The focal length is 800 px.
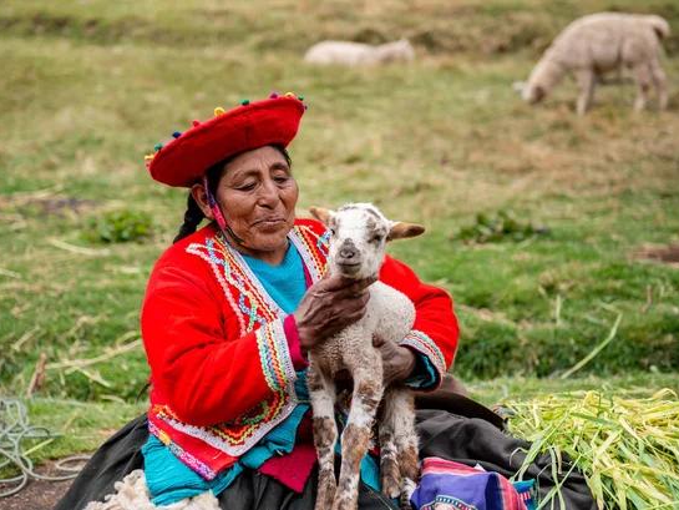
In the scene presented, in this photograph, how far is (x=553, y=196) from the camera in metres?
9.98

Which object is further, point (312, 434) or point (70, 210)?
point (70, 210)

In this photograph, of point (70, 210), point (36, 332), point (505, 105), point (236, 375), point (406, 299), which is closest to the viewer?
point (236, 375)

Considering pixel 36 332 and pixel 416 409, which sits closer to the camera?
pixel 416 409

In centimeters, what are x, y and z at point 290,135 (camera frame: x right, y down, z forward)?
(-19, -46, 310)

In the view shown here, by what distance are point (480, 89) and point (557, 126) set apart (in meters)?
3.06

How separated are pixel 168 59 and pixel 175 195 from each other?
732 cm

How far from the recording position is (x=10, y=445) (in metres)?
4.45

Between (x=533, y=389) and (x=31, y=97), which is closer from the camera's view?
(x=533, y=389)

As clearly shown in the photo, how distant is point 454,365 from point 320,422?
358 cm

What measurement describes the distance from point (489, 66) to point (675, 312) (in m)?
12.0

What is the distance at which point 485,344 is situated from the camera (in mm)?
6211

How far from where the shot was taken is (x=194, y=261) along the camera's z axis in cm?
294

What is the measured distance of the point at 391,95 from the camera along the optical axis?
15.2 m

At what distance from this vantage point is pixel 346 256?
8.31 feet

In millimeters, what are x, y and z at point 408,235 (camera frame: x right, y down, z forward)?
(237, -69, 2775)

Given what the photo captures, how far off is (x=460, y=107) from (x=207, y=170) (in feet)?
37.6

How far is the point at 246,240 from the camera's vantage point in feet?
9.85

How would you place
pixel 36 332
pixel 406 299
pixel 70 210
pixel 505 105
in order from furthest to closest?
pixel 505 105 > pixel 70 210 > pixel 36 332 > pixel 406 299

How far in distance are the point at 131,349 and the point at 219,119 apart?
4.01m

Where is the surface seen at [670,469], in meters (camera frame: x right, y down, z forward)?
(1.17, 0.76, 2.84)

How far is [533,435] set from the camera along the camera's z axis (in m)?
2.99

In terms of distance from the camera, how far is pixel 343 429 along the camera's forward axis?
293 cm
